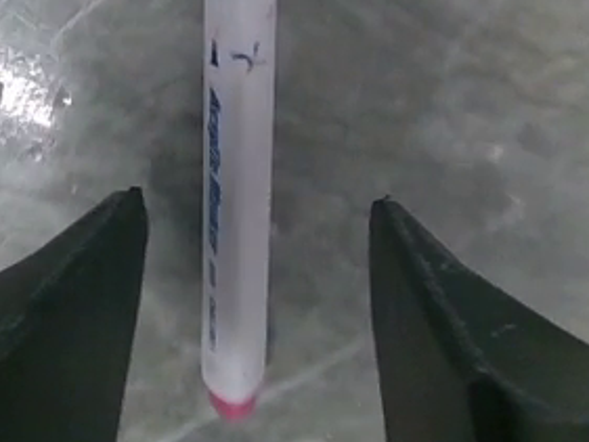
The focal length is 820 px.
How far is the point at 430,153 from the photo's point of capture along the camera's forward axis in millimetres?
166

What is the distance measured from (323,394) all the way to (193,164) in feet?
0.209

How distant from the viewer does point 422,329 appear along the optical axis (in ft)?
0.297

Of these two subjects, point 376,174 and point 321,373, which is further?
point 321,373

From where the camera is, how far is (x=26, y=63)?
0.148 m

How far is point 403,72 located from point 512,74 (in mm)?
22

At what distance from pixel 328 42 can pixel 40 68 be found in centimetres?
5.4

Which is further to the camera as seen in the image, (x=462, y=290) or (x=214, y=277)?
(x=214, y=277)

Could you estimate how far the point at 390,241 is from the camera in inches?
4.76

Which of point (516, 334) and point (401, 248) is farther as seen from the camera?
point (401, 248)

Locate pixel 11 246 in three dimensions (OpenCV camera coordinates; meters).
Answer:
(-0.056, 0.005, 0.165)

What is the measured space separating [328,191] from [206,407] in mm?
58

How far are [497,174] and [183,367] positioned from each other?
79 mm

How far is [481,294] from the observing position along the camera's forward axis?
99mm

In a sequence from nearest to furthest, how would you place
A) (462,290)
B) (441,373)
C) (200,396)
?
(441,373) < (462,290) < (200,396)

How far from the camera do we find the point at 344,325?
0.601 feet

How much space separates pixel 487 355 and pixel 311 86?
0.284 ft

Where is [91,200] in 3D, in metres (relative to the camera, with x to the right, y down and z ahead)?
(-0.040, -0.004, 0.162)

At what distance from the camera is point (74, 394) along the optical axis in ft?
0.340

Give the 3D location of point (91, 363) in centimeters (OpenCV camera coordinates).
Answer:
(-2.7, 1.9, 11.1)

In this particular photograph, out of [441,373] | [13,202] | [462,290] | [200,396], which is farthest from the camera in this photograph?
[200,396]

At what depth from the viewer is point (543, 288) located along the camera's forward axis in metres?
0.185

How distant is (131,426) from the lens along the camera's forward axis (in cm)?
18.9
